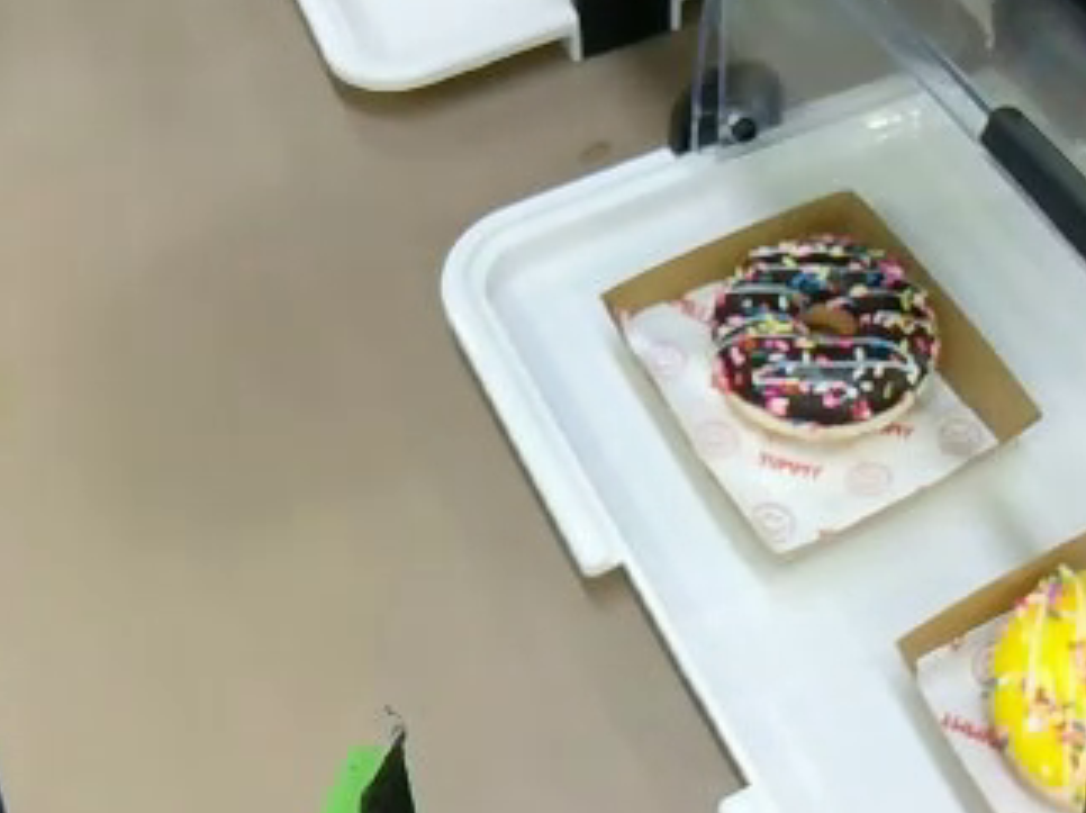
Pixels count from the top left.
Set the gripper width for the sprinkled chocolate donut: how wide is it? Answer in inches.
3.6

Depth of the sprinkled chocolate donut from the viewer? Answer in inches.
19.2

